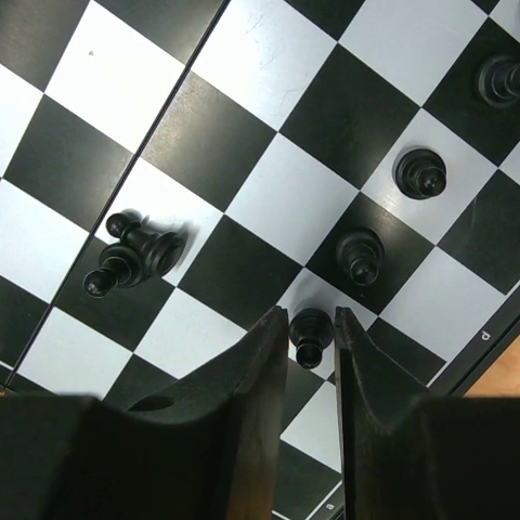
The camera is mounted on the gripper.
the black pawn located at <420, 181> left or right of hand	right
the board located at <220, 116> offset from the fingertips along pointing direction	43 mm
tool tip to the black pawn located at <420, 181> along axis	18 mm
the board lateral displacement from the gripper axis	28 mm left
